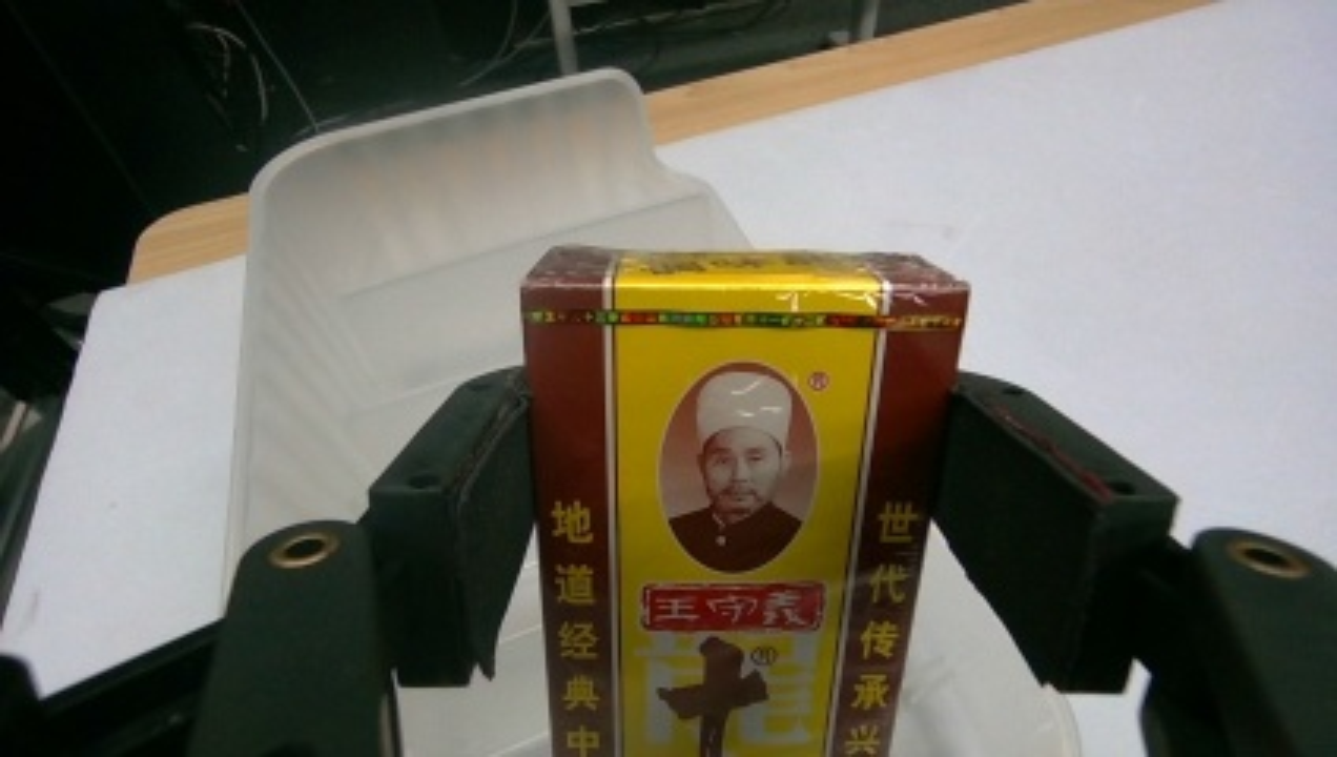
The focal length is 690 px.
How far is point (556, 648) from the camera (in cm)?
9.9
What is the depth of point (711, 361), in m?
0.087
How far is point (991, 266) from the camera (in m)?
0.292
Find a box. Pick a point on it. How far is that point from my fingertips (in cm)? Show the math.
Where the fingertips would meet: at (727, 424), depth ~ 11.4 cm
Box: at (745, 370), depth ~ 8.7 cm
Forward = object depth - fingertip depth = 8.7 - 11.4 = -2.7 cm
Right of the fingertips ~ 0.0 cm
Down from the fingertips ~ -0.9 cm
Total distance = sqrt(forward**2 + right**2 + down**2) = sqrt((-2.7)**2 + 0.0**2 + (-0.9)**2) = 2.8 cm
